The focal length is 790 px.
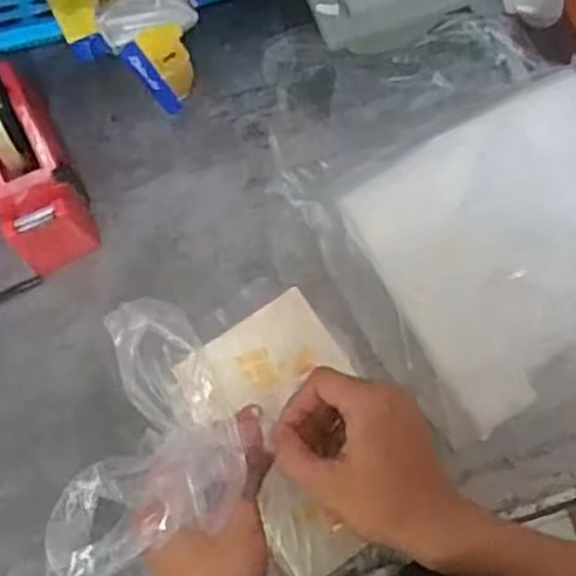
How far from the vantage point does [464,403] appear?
24.77 inches

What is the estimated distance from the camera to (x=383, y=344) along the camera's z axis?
64.4 centimetres

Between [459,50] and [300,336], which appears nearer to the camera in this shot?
[300,336]

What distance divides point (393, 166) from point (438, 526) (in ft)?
0.989

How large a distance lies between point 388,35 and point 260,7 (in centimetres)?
12.3

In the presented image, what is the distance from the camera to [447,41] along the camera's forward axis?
0.703 m

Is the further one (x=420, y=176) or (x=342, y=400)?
(x=420, y=176)

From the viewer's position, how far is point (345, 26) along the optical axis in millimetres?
696

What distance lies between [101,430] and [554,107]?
0.458 meters

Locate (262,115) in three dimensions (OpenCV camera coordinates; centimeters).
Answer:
(-2.2, -15.5, 69.5)

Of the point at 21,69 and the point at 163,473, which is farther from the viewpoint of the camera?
the point at 21,69

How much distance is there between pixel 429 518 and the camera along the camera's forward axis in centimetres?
45.4

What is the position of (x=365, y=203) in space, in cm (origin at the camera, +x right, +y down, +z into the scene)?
(6.4, -7.1, 64.8)

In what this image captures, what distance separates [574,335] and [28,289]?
0.439m

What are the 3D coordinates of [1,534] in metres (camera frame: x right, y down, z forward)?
(-0.213, 0.181, 0.624)

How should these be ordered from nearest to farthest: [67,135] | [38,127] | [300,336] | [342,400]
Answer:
[342,400] < [300,336] < [38,127] < [67,135]

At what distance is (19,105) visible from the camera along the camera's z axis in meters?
0.625

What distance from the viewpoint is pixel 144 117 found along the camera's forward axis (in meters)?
0.710

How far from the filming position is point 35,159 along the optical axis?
62.7cm

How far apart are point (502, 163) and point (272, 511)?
1.048ft

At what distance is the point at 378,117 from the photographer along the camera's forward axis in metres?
0.683

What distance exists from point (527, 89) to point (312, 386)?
1.158 ft

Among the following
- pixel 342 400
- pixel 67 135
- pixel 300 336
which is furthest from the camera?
pixel 67 135
